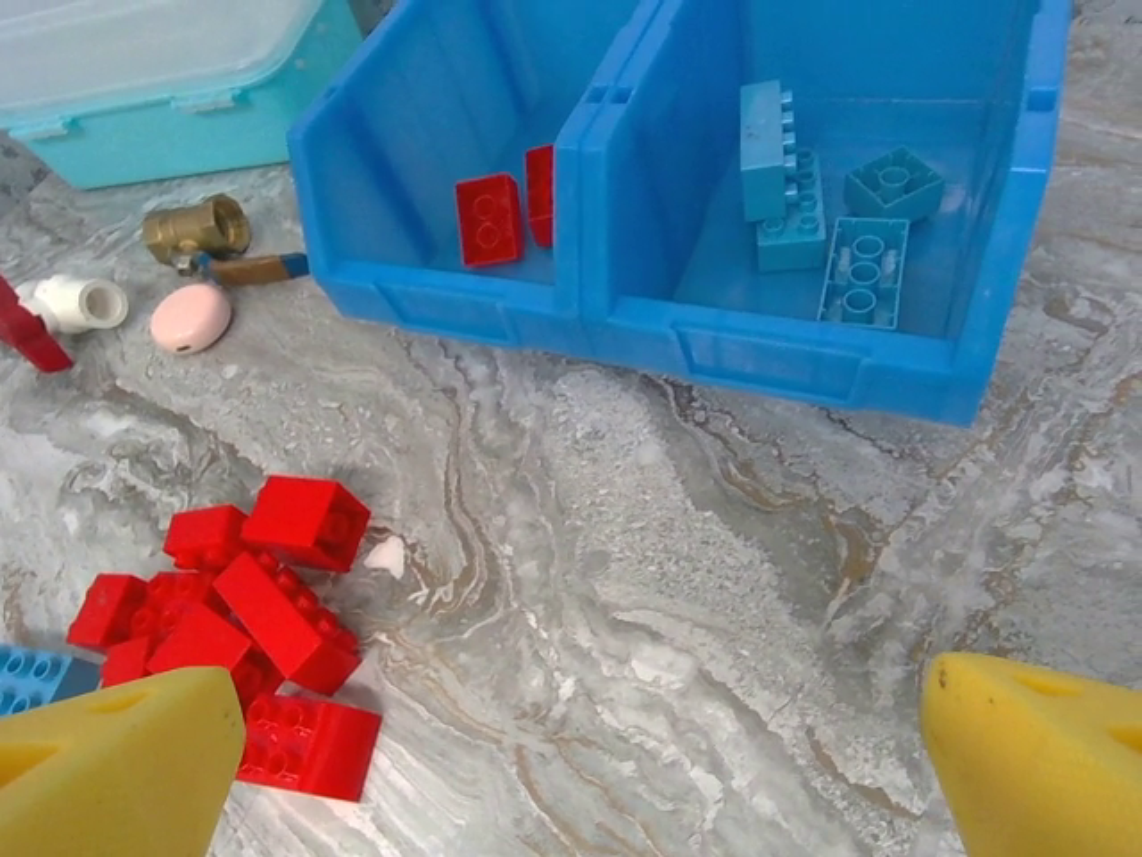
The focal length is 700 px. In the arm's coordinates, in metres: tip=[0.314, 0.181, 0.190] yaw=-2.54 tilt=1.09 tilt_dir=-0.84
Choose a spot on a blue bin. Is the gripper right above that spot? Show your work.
Blue bin: at (652, 284)
Going straight down, the gripper lands at: (709, 832)
Offset right in the picture ≈ 0.006 m, ignoring height (the point only appears left of the landing spot because of the viewpoint)
Offset up in the picture ≈ 0.215 m
Picture right, in the arm's axes = (cos(yaw), sin(yaw)) = (cos(-2.54), sin(-2.54)) = (-0.824, -0.566)
Picture up, in the arm's axes = (-sin(yaw), cos(yaw)) = (0.566, -0.824)
Move = offset right × picture right + offset up × picture up = 0.006 × (-0.824, -0.566) + 0.215 × (0.566, -0.824) = (0.117, -0.181) m
Target = tip + move = (0.314, 0.181) + (0.117, -0.181) = (0.431, 0.000) m
Length of the move = √(0.117² + (-0.181)²) = 0.216 m
Lined up (within 0.02 m)? 0.216 ≥ 0.02, so no
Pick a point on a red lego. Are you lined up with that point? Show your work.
Red lego: at (307, 745)
Going straight down, the gripper lands at: (709, 832)
Offset right in the picture ≈ -0.140 m
Offset up in the picture ≈ 0.031 m
Picture right, in the arm's axes = (cos(yaw), sin(yaw)) = (cos(-2.54), sin(-2.54)) = (-0.824, -0.566)
Picture up, in the arm's axes = (-sin(yaw), cos(yaw)) = (0.566, -0.824)
Move = offset right × picture right + offset up × picture up = -0.140 × (-0.824, -0.566) + 0.031 × (0.566, -0.824) = (0.133, 0.054) m
Target = tip + move = (0.314, 0.181) + (0.133, 0.054) = (0.447, 0.235) m
Length of the move = √(0.133² + 0.054²) = 0.144 m
Lined up (within 0.02 m)? 0.144 ≥ 0.02, so no
